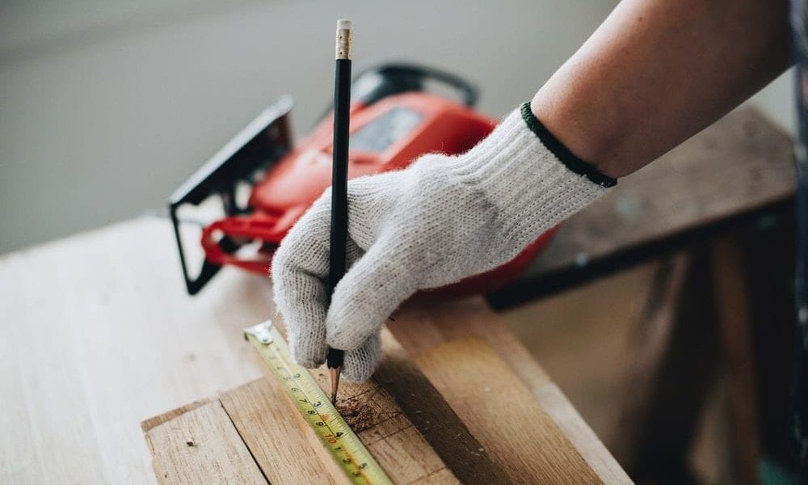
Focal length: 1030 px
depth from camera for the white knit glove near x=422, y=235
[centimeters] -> 51.8 cm
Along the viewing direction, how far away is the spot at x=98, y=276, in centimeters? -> 69.4 cm
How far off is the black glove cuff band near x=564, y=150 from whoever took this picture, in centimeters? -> 52.1 cm
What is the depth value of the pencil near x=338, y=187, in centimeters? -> 51.1 cm
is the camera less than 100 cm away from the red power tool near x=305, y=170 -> yes
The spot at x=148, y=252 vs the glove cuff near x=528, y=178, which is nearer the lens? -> the glove cuff near x=528, y=178
